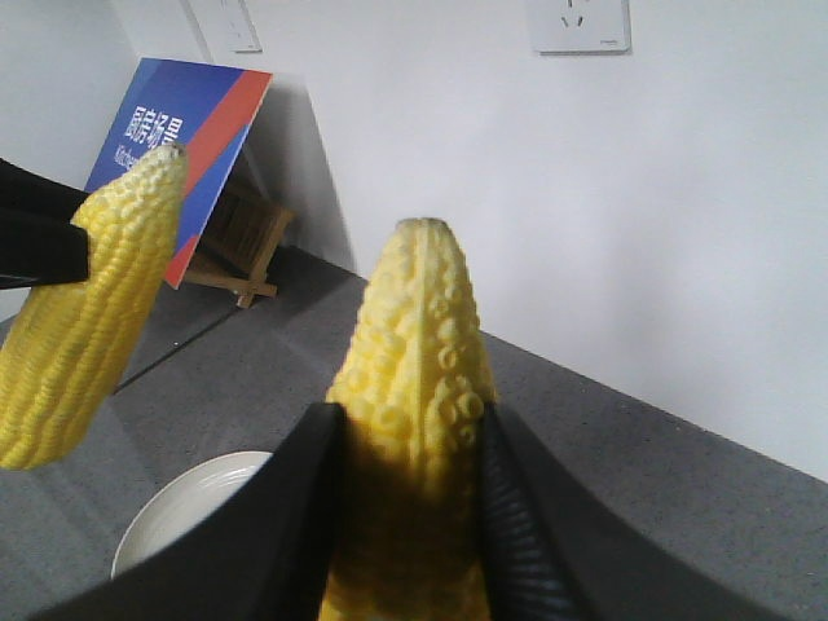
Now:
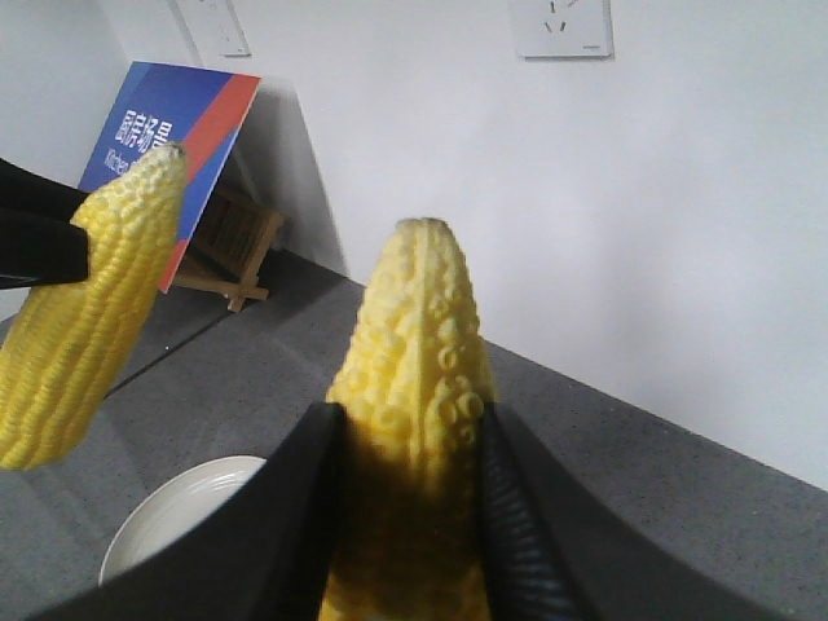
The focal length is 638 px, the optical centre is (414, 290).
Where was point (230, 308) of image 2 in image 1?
[239, 304]
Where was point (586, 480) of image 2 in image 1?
[598, 477]
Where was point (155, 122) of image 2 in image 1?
[165, 118]
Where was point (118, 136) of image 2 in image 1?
[127, 132]
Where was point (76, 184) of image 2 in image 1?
[85, 181]
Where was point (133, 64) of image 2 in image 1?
[143, 60]
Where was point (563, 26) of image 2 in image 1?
[580, 21]
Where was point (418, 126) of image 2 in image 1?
[430, 122]
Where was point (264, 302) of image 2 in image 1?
[273, 298]
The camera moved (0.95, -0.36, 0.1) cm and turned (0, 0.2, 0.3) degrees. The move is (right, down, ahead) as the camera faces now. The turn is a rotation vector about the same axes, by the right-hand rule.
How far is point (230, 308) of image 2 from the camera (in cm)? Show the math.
Same point in image 1: (239, 304)
Lens distortion: small
Without the rotation = (239, 304) rotated by (0, -0.2, -0.3) degrees = (237, 305)
Shift in x = 237 - 230 = 7 px, too small to triangulate
Depth ≈ 101.6 cm
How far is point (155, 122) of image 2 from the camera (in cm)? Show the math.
Same point in image 1: (165, 118)
Lens distortion: small
Without the rotation = (165, 118) rotated by (0, -0.2, -0.3) degrees = (162, 119)
Shift in x = 162 - 155 = 7 px, too small to triangulate
Depth ≈ 101.5 cm
